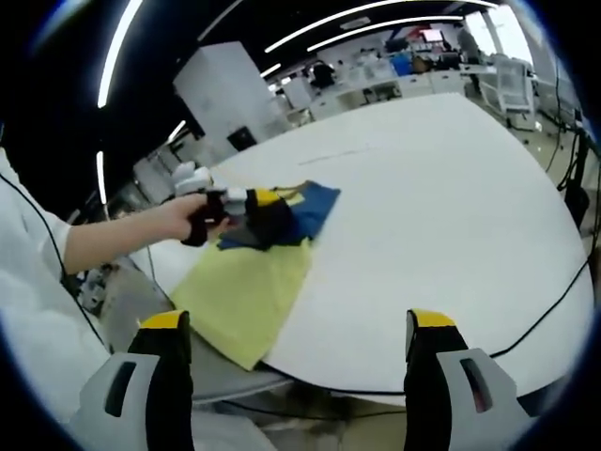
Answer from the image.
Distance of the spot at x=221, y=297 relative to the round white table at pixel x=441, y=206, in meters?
0.430 meters

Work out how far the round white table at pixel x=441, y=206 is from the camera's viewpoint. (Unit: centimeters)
25.9 centimeters

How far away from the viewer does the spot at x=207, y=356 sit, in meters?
0.262 meters

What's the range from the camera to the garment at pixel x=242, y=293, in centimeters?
33.5 centimeters

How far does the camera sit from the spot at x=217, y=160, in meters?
3.491 meters

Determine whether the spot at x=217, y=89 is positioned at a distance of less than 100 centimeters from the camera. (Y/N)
N

